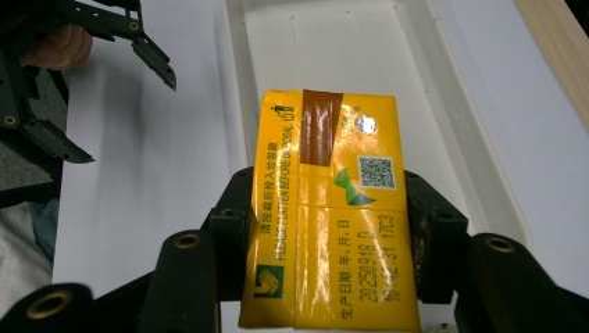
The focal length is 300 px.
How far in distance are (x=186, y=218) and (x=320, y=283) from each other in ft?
0.702

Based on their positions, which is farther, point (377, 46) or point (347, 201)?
point (377, 46)

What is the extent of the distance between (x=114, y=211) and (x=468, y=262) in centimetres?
27.7

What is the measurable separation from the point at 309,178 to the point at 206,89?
25.9cm

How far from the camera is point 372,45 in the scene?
33.0 centimetres

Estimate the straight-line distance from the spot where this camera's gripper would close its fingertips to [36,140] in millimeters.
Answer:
197

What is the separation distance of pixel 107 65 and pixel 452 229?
35.8cm

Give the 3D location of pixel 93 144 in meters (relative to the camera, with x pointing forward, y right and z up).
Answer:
(0.283, -0.189, 0.020)

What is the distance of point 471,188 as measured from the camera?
10.56 inches

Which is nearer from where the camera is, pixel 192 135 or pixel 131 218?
pixel 131 218

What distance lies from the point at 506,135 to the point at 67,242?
16.23 inches

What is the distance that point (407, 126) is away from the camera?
0.965 ft

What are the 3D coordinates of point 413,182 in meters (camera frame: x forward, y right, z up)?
(0.088, 0.035, -0.005)

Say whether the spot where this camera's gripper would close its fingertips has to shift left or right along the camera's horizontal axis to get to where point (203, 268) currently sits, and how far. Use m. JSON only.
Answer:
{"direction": "left", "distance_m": 0.027}

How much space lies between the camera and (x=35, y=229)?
1.164 ft

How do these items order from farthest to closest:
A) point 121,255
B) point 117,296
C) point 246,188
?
point 121,255 > point 246,188 > point 117,296

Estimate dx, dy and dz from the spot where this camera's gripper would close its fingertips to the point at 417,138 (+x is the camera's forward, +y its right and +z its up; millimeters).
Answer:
(178, 110, 34)

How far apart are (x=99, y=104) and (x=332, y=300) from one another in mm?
318

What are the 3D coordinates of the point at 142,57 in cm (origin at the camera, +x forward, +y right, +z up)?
(22.1, -11.1, 8.0)

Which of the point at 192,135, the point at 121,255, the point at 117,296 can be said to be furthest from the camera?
the point at 192,135

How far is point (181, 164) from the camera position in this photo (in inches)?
11.00

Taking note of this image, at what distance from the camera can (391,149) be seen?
0.085 metres

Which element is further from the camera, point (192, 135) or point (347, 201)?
point (192, 135)

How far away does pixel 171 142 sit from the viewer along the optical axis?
28.7 cm

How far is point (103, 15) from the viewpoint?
0.673 ft

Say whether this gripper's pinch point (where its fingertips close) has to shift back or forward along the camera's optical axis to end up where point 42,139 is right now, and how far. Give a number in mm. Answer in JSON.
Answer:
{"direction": "forward", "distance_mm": 81}

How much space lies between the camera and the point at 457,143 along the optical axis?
28.2 centimetres
